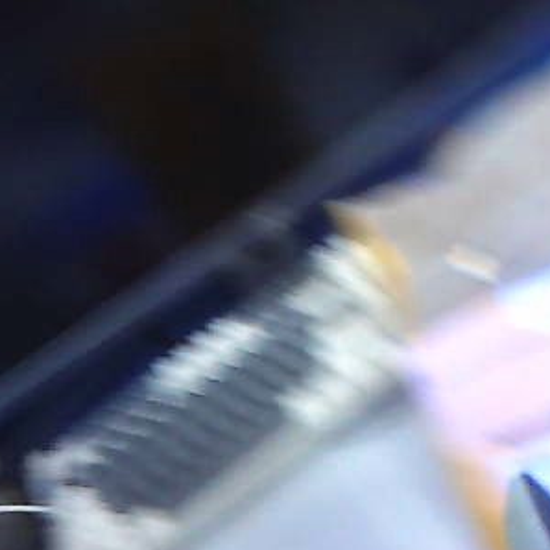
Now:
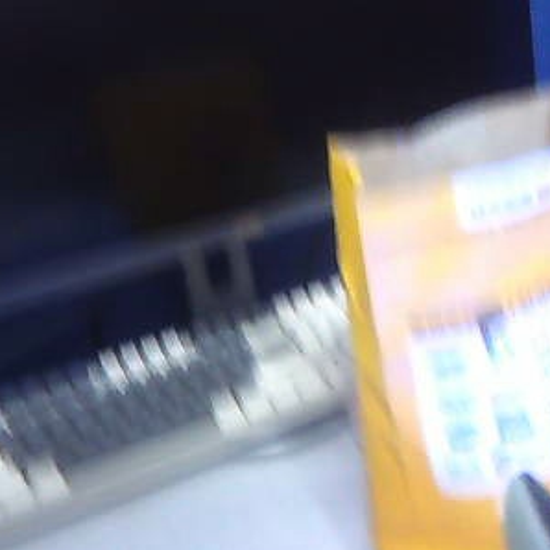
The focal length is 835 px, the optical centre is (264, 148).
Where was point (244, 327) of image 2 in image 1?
[305, 292]
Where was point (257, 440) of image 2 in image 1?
[348, 425]
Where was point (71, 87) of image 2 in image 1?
[48, 142]
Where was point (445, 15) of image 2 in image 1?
out of view
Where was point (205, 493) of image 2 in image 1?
[309, 495]
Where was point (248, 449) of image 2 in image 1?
[340, 436]
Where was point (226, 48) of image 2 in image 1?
[208, 41]
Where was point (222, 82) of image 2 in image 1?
[214, 78]
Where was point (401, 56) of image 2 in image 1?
out of view
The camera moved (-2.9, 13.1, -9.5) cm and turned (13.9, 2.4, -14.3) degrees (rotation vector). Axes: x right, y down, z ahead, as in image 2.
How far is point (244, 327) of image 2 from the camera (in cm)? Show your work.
Match in image 1: (305, 292)
Lens distortion: small
Without the rotation = (305, 292) rotated by (-13.9, -2.4, 14.3) degrees = (206, 514)
Parallax in y = 514 - 327 = 187 px
Pixels from centre = 514 - 148 = 366 px
Depth = (focal length * move down - pixels from centre * move ahead) / parallax = (835 * 13.1 - 366 * (-9.5)) / 187 = (10938.5 - (-3477)) / 187 = 14415.5 / 187 = 77.1 cm
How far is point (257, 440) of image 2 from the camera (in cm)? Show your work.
Match in image 1: (348, 425)
Lens distortion: small
Without the rotation = (348, 425) rotated by (-13.9, -2.4, 14.3) degrees = (214, 682)
Parallax in y = 682 - 440 = 242 px
Pixels from centre = 682 - 148 = 534 px
Depth = (focal length * move down - pixels from centre * move ahead) / parallax = (835 * 13.1 - 534 * (-9.5)) / 242 = (10938.5 - (-5073)) / 242 = 16011.5 / 242 = 66.2 cm
